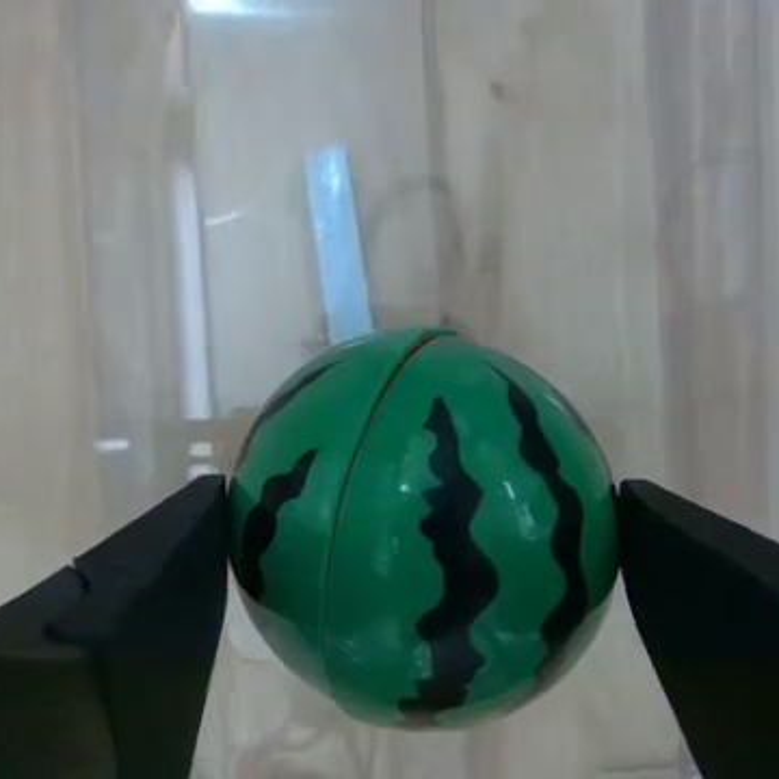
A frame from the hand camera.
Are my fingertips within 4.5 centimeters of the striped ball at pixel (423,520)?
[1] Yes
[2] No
[1]

